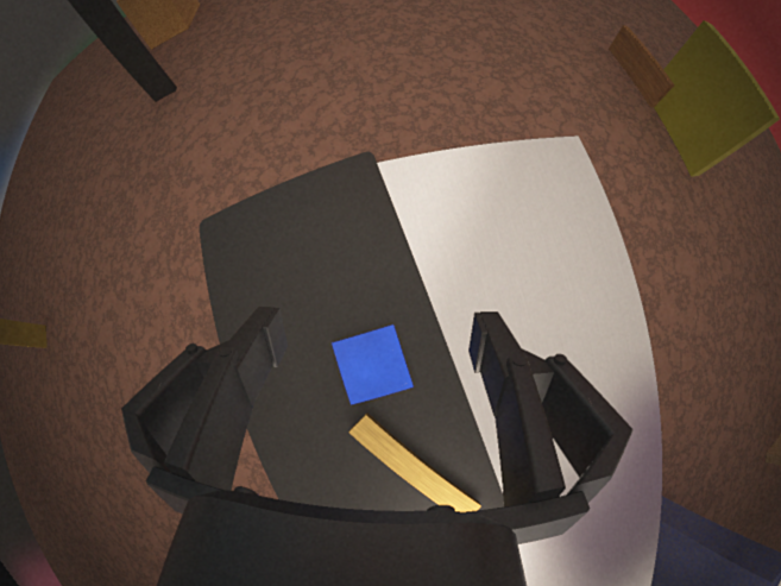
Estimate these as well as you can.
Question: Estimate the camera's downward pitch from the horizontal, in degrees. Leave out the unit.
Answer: 81

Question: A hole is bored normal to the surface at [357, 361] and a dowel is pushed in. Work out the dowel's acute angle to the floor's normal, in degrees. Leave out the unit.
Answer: 0

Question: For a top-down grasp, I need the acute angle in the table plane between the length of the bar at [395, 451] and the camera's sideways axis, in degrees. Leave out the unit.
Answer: 44

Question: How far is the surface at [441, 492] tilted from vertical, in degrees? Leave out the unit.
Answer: 90

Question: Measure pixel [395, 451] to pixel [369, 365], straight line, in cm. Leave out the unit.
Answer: 12

